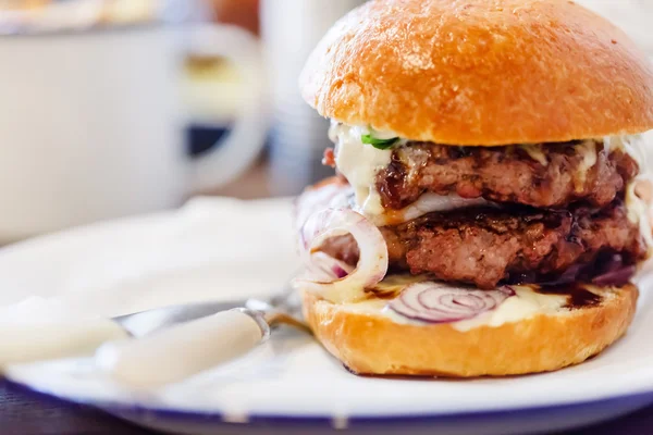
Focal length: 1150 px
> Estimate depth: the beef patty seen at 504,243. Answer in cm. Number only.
37.0
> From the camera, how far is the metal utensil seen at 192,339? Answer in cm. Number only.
34.0
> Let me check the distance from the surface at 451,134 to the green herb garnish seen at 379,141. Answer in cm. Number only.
3.1
